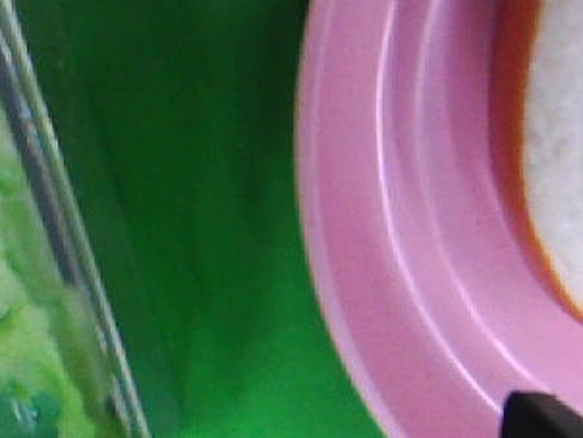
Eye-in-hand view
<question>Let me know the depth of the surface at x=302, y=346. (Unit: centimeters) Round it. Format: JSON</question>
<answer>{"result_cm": 20}</answer>
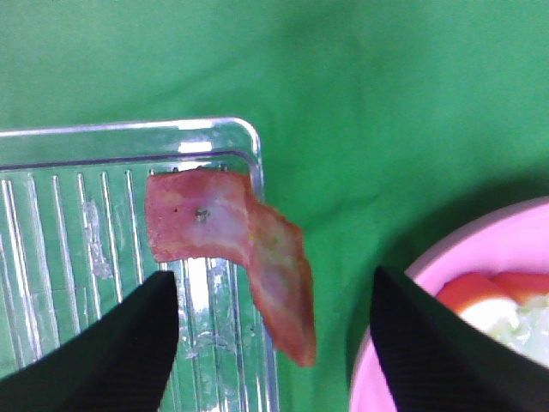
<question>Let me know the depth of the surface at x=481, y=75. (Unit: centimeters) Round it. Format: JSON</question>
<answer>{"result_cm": 19}</answer>
